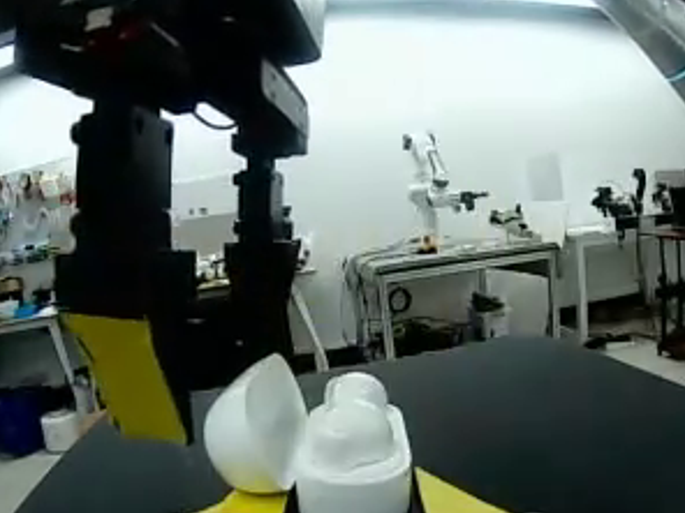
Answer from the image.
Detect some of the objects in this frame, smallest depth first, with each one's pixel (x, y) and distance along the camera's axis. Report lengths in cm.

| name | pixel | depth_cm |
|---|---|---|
| white workbench | [535, 257] | 241.3 |
| white workbench | [582, 241] | 274.0 |

